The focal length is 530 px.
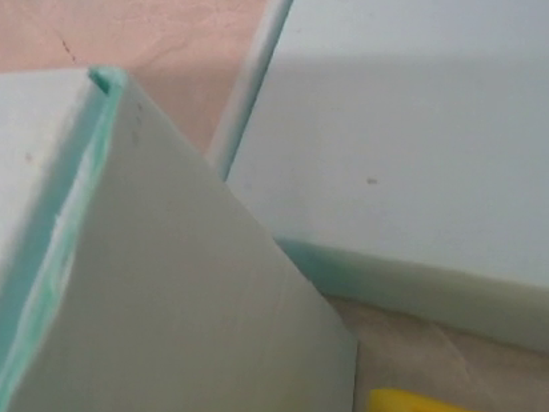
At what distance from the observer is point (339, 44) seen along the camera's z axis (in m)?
0.12

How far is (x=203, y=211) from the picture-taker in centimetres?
6.5

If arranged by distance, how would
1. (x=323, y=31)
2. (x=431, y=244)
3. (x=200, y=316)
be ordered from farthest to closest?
(x=323, y=31)
(x=431, y=244)
(x=200, y=316)

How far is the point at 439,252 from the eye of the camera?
0.301 ft

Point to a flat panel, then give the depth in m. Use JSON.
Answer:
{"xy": [471, 100], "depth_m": 0.101}

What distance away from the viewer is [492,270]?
88 mm

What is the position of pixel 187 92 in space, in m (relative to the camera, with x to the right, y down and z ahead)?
(-0.032, -0.041, 0.190)

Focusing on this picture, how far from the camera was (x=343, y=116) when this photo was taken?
0.11 meters

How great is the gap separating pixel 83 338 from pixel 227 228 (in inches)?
1.06

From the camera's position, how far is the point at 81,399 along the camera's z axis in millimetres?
48

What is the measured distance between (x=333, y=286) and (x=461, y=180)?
41 millimetres

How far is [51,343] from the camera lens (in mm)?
45

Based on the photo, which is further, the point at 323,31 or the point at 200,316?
the point at 323,31

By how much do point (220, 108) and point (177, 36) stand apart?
46 mm

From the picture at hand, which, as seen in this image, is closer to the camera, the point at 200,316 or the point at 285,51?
the point at 200,316

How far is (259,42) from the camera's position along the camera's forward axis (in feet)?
0.42

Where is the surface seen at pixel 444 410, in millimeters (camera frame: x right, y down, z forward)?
(26, 31, 82)

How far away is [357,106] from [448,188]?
1.04 inches
